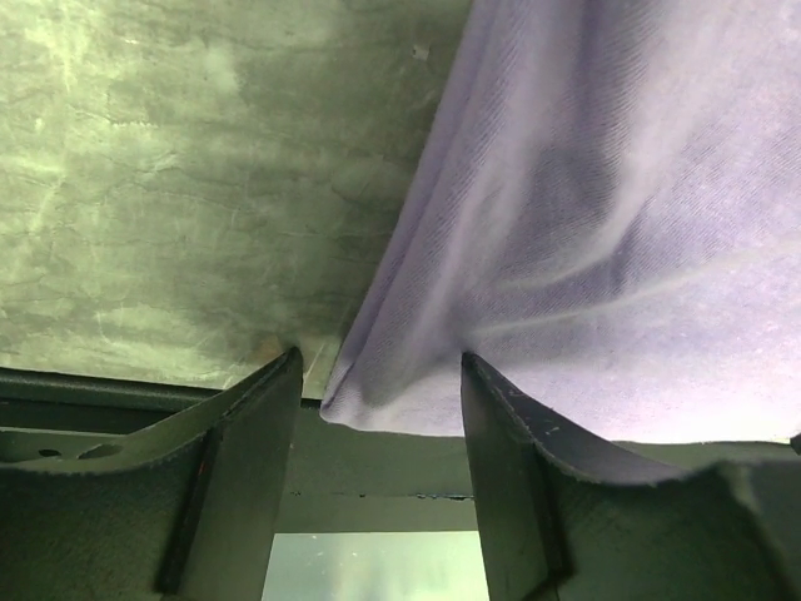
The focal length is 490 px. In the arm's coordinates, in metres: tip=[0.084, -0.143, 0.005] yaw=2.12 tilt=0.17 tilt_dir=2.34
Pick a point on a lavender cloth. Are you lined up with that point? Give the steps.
Lavender cloth: pixel (596, 237)
Going straight down, the gripper lands at: (379, 361)
Gap right in the image ≈ 0.049 m
Gap up in the image ≈ 0.051 m
Image right, in the arm's axes = (cos(yaw), sin(yaw)) = (cos(2.12), sin(2.12)) = (-0.522, 0.853)
Image up, in the arm's axes = (-sin(yaw), cos(yaw)) = (-0.853, -0.522)
Move = gap right * image right + gap up * image up = 0.049 * (-0.522, 0.853) + 0.051 * (-0.853, -0.522) = (-0.069, 0.015) m
Target = tip + move = (0.084, -0.143) + (-0.069, 0.015) = (0.015, -0.128) m
Length of the move = sqrt((-0.069)^2 + 0.015^2) = 0.071 m
Lined up (within 0.02 m)? 0.071 >= 0.02, so no
